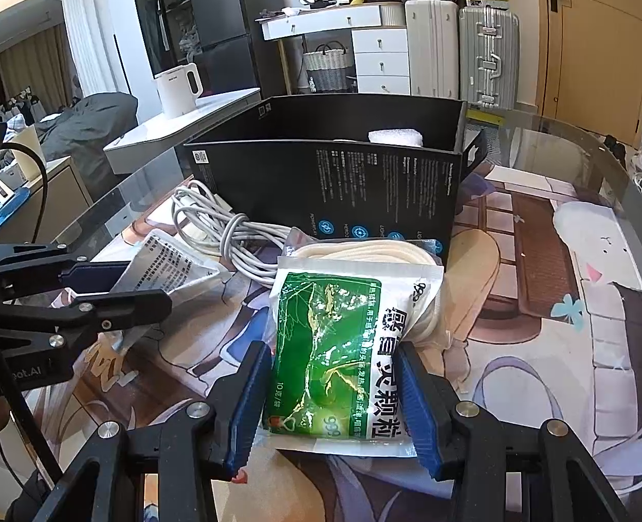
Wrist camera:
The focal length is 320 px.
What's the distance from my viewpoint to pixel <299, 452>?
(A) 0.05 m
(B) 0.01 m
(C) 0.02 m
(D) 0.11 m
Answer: (D) 0.11 m
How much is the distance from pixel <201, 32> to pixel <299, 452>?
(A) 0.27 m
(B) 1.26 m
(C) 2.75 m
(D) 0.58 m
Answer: (C) 2.75 m
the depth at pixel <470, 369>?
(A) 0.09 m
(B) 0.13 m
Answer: (B) 0.13 m
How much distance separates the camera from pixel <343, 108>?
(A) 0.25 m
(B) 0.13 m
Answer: (A) 0.25 m
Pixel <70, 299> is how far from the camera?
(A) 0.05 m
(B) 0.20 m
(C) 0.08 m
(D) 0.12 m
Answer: (B) 0.20 m
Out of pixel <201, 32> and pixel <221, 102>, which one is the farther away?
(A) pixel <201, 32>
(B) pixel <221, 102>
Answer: (A) pixel <201, 32>
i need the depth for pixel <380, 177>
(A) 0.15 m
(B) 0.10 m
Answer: (A) 0.15 m
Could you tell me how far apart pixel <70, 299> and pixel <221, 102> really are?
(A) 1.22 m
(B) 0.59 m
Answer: (A) 1.22 m
